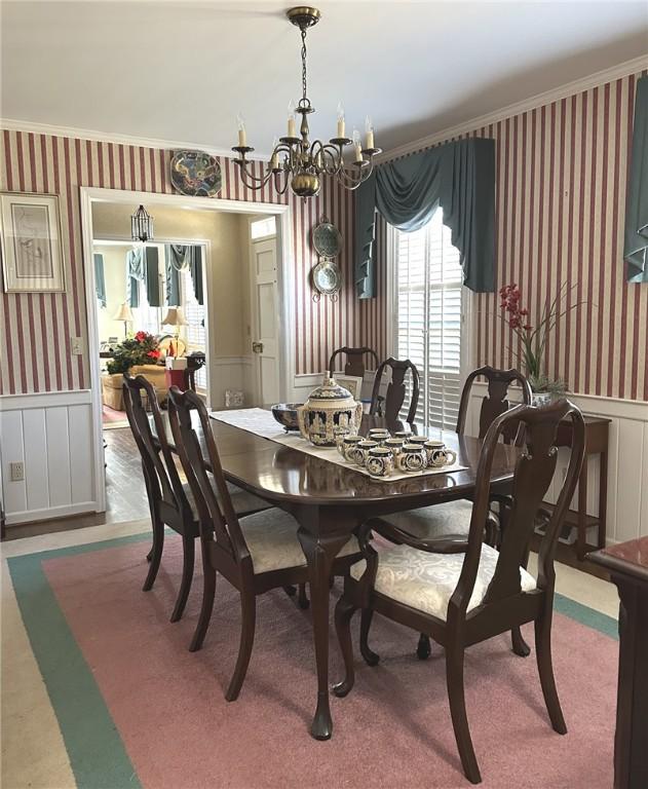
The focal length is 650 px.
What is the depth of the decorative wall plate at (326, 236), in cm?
541.4
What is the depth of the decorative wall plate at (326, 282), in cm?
546.9
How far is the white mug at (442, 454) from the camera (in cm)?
237.1
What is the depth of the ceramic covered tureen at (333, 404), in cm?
272.3
